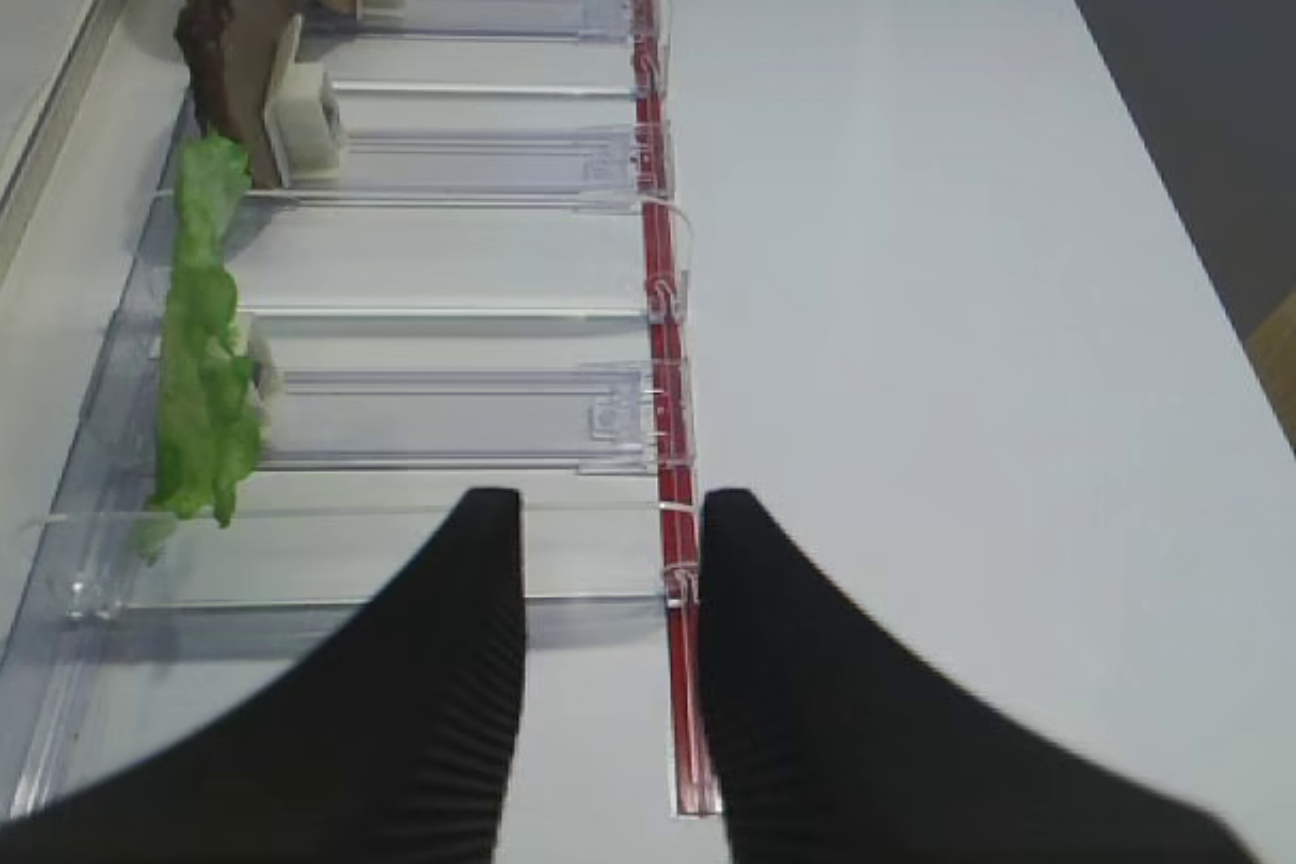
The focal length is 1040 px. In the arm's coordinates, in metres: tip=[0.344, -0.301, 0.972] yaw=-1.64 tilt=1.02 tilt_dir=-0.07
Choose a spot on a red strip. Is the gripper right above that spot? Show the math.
Red strip: at (694, 784)
Where the gripper would land: (611, 843)
Gap right in the image: about 0.021 m
Gap up in the image: about 0.014 m
Image right, in the arm's axes = (cos(yaw), sin(yaw)) = (cos(-1.64), sin(-1.64)) = (-0.069, -0.998)
Image up, in the arm's axes = (-sin(yaw), cos(yaw)) = (0.998, -0.069)
Move = gap right * image right + gap up * image up = 0.021 * (-0.069, -0.998) + 0.014 * (0.998, -0.069) = (0.013, -0.022) m
Goal = tip + move = (0.344, -0.301) + (0.013, -0.022) = (0.357, -0.323) m
Length of the move = sqrt(0.013^2 + (-0.022)^2) = 0.026 m
Lined up (within 0.02 m)? 0.026 >= 0.02, so no
